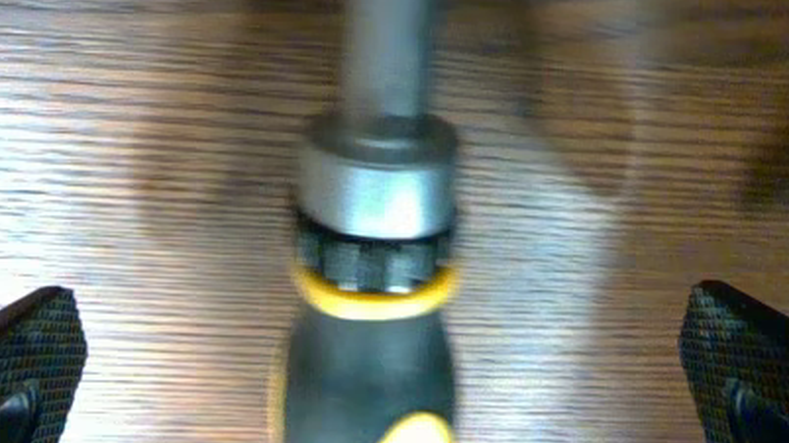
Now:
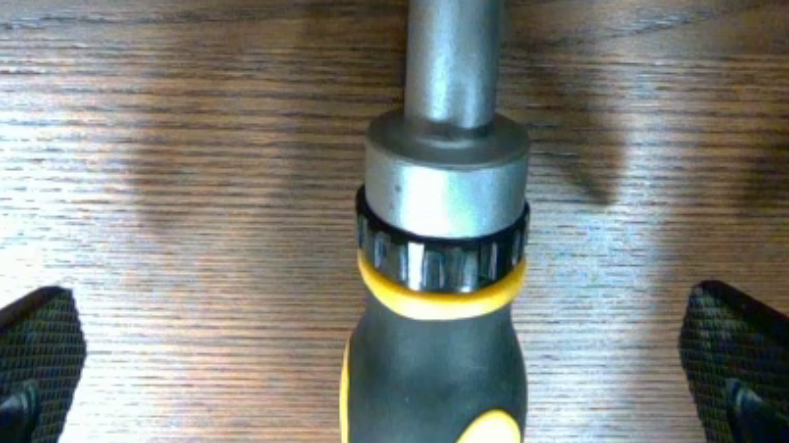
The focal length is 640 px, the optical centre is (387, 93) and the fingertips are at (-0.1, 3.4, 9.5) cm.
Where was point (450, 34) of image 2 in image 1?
[383, 34]
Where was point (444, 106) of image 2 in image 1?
[378, 107]
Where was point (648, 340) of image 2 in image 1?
[589, 345]
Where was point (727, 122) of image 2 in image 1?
[664, 131]
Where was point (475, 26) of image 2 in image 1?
[408, 27]
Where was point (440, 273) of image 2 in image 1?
[372, 274]
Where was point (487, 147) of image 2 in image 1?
[421, 149]
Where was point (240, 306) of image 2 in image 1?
[178, 302]
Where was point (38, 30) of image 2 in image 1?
out of view
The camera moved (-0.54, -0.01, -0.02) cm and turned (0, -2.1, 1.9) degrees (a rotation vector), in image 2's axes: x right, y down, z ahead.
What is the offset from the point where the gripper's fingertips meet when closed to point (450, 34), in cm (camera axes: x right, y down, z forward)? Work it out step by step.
In image 1: (383, 34)
Lens distortion: small
With the camera's turn undone = (383, 34) rotated by (0, 2.1, -1.9) degrees = (405, 34)
Parallax in x = 405 - 450 = -45 px
Pixels from centre = 405 - 387 = 18 px
Depth = (focal length × move right - pixels from centre × move ahead) / parallax = (640 × (-0.54) - 18 × (-0.02)) / (-45) = (-345.6 - (-0.36)) / (-45) = -345.24 / (-45) = 7.7 cm
Right of the camera = (x - centre x) × depth / focal length = (450 - 387) × 7.7 / 640 = 0.8 cm
Down from the camera = (y - centre y) × depth / focal length = (34 - 93) × 7.7 / 640 = -0.7 cm
From the fingertips = (right, down, depth) - fingertips = (0.8, -0.7, 7.7) - (-0.1, 3.4, 9.5) = (0.9, -4.1, -1.8) cm
Is that point where the fingertips would close? no
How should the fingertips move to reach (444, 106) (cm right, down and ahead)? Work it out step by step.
In image 1: (378, 107)
Lens distortion: small
With the camera's turn undone = (378, 107) rotated by (0, 2.1, -1.9) degrees = (402, 107)
Parallax in x = 402 - 444 = -42 px
Pixels from centre = 402 - 387 = 15 px
Depth = (focal length × move right - pixels from centre × move ahead) / parallax = (640 × (-0.54) - 15 × (-0.02)) / (-42) = (-345.6 - (-0.3)) / (-42) = -345.3 / (-42) = 8.2 cm
Right of the camera = (x - centre x) × depth / focal length = (444 - 387) × 8.2 / 640 = 0.7 cm
Down from the camera = (y - centre y) × depth / focal length = (106 - 93) × 8.2 / 640 = 0.2 cm
From the fingertips = (right, down, depth) - fingertips = (0.7, 0.2, 8.2) - (-0.1, 3.4, 9.5) = (0.8, -3.2, -1.3) cm
Is that point where the fingertips would close? no
